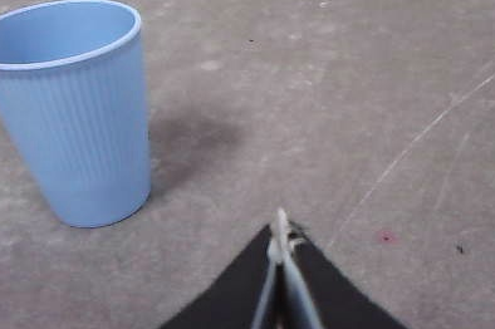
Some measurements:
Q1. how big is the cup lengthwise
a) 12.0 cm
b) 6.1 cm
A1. a)

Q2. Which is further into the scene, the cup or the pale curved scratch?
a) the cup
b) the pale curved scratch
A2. b)

